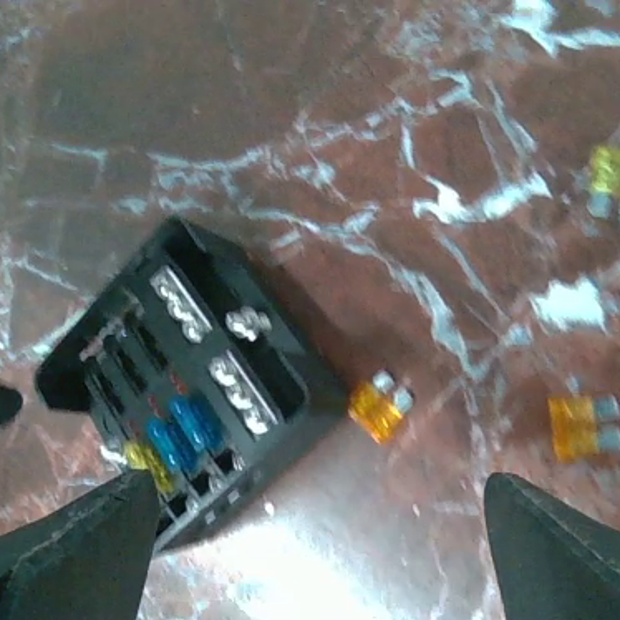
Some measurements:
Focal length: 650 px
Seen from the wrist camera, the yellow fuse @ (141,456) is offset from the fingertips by 5.7 cm left.
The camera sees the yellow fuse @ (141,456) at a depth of 22.4 cm.
